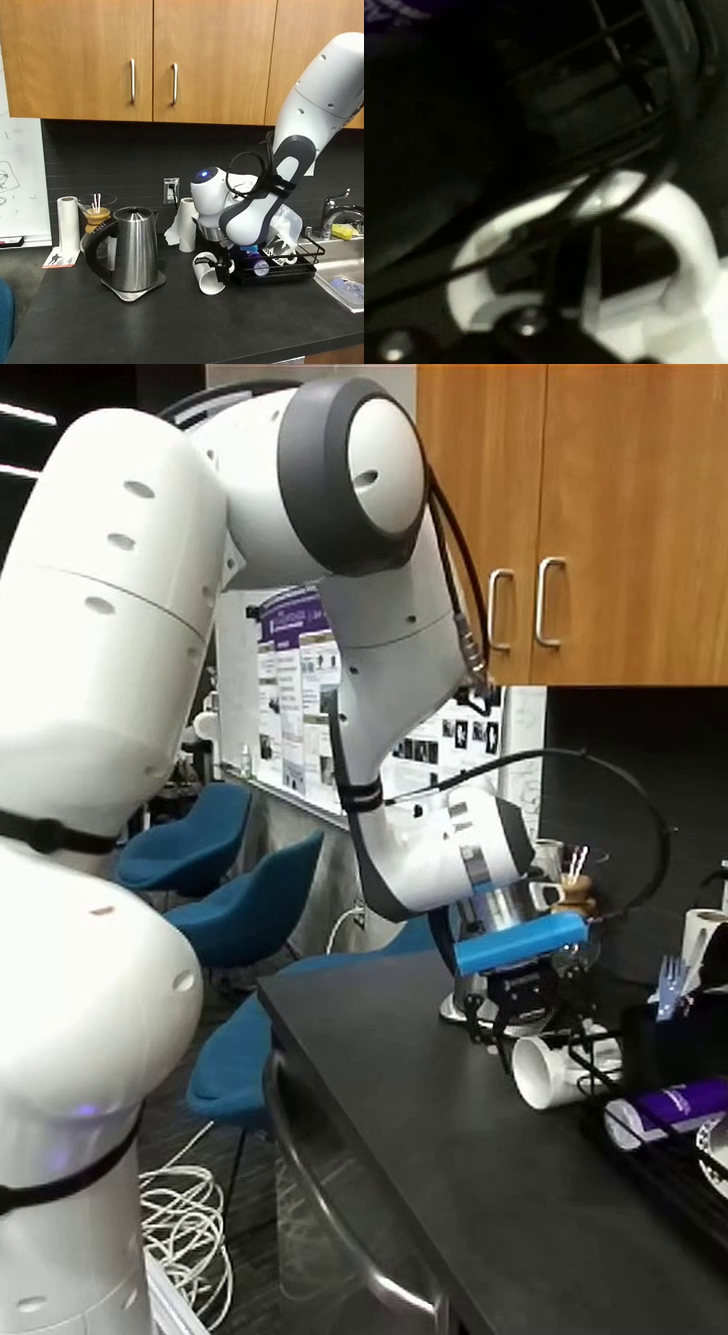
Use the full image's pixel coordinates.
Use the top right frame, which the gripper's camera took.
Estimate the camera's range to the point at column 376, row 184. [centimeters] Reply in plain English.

Looking through the camera, the point at column 376, row 184 is about 15.7 centimetres away.

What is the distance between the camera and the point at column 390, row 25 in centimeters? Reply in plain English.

The depth of the point at column 390, row 25 is 19.8 centimetres.

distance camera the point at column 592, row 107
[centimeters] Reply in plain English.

The distance between the lens and the point at column 592, row 107 is 23.1 centimetres.

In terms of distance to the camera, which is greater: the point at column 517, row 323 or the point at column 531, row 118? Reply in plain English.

Of the pair the point at column 517, row 323 and the point at column 531, row 118, the one farther out is the point at column 531, row 118.

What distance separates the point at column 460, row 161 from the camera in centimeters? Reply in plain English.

From the viewpoint of this photo, the point at column 460, row 161 is 18.5 centimetres away.

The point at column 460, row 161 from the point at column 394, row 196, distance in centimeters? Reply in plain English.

A straight line from the point at column 460, row 161 to the point at column 394, row 196 would be 2.8 centimetres long.

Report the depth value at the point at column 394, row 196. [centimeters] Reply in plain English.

The distance between the lens and the point at column 394, row 196 is 16.1 centimetres.

